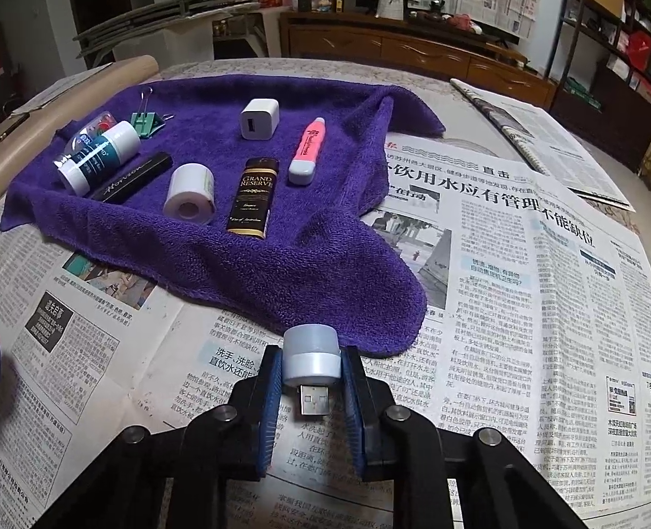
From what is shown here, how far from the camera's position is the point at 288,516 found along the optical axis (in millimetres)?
85

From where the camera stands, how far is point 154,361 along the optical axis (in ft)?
0.396

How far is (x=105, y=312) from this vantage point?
13.3 centimetres

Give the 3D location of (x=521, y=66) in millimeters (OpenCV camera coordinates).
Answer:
(1290, -1301, 1360)

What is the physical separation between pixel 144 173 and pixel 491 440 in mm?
247

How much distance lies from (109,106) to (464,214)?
39.1 cm

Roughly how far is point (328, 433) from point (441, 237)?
0.127m

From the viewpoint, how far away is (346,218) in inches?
4.78

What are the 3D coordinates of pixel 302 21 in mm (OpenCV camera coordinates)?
(-127, -1610, 1533)

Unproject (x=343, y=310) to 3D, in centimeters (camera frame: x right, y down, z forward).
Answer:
(0.8, 2.0, 12.8)

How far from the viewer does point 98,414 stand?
0.100 m

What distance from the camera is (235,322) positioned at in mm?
136

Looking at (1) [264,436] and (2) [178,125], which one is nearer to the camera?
(1) [264,436]

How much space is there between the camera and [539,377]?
11.8 cm

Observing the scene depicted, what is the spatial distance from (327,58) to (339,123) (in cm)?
189.5

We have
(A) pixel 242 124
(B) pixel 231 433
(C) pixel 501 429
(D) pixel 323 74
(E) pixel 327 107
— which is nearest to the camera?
(B) pixel 231 433

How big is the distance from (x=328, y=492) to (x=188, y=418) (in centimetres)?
6.5

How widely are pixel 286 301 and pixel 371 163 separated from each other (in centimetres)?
8.9

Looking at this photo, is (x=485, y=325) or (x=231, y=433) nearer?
(x=231, y=433)

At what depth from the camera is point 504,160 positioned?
231mm

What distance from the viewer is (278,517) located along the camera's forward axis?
0.277 feet

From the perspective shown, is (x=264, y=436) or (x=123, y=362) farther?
(x=123, y=362)

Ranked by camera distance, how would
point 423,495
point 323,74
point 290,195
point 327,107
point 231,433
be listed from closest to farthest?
point 423,495 → point 231,433 → point 290,195 → point 327,107 → point 323,74
